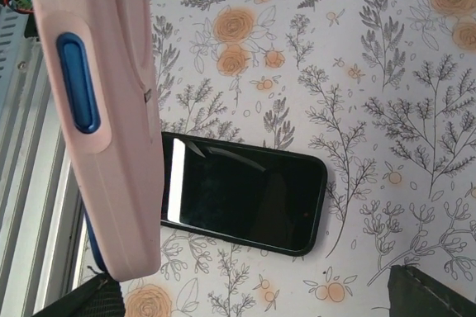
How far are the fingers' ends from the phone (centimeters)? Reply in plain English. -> Distance from the claw tips to the phone is estimated at 17.6 centimeters.
